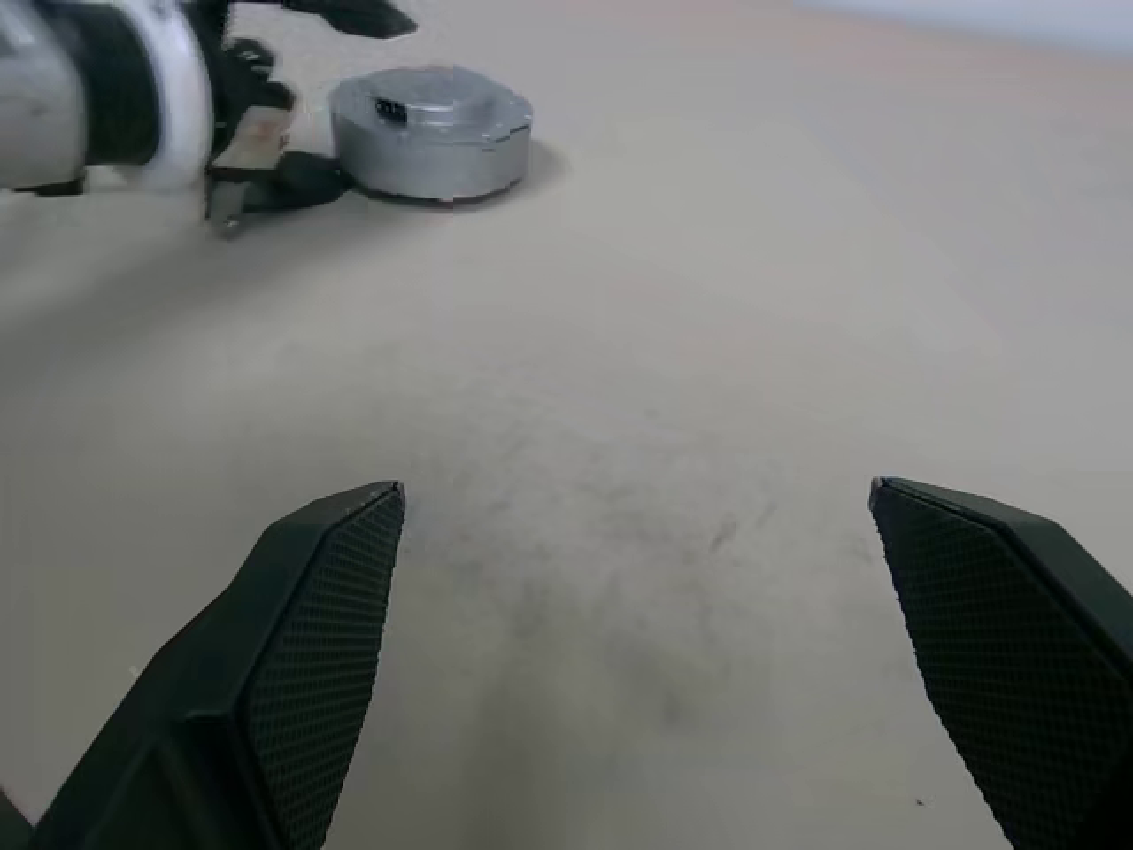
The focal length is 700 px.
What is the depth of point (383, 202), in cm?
32.5
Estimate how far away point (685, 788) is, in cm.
12.4
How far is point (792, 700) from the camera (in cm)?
13.4
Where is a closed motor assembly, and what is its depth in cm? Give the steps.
Location: (429, 128)
Edge pixels: (333, 134), (530, 134)
Span in the image = 530 - 333 = 197 px
True span: about 8.6 cm
Distance from the camera = focal length * true span / span in the image = 700 * 8.6 / 197 = 30.6 cm
